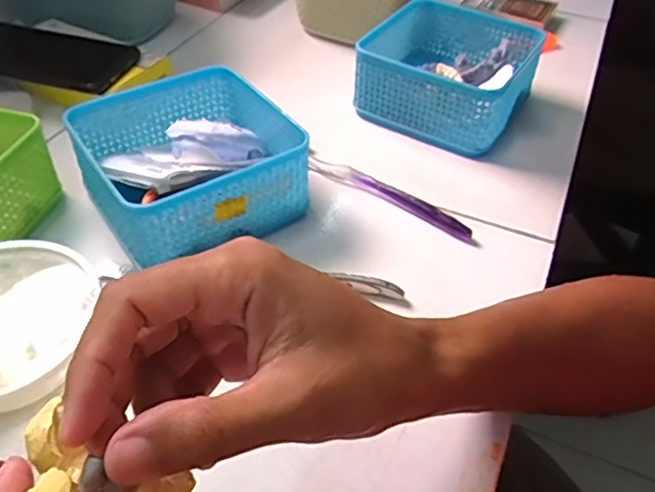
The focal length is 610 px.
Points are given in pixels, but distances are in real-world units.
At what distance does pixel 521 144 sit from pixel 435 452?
11.78 inches

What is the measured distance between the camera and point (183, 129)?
1.391 feet

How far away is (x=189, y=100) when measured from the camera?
471 mm

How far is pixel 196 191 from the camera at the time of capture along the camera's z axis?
0.367m

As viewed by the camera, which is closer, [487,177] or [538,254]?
[538,254]

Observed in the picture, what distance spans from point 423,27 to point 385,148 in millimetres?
142

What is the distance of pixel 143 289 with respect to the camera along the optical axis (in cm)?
19.4

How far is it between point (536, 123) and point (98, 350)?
17.61 inches

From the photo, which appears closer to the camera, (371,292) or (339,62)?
(371,292)

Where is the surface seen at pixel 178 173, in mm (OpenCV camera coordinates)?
(-95, -47, 389)

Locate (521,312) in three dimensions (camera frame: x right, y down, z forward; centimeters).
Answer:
(9.1, 3.1, 28.6)

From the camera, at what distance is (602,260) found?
1.392 meters

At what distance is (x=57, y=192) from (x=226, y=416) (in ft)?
1.024

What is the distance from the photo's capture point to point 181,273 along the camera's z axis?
20.1 centimetres

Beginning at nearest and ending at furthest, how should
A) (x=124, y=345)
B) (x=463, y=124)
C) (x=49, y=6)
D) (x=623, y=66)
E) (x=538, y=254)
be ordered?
(x=124, y=345) → (x=538, y=254) → (x=463, y=124) → (x=49, y=6) → (x=623, y=66)

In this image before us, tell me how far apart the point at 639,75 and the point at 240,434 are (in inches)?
38.45

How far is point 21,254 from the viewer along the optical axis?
35.4cm

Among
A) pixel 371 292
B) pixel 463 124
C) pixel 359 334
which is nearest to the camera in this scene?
pixel 359 334

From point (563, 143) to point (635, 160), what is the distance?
1.619 feet

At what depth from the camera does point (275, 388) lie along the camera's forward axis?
0.638 ft

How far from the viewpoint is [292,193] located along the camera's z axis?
0.416 meters

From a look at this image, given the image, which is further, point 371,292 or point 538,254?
point 538,254

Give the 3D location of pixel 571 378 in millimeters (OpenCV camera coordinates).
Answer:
(118, 64, 299)
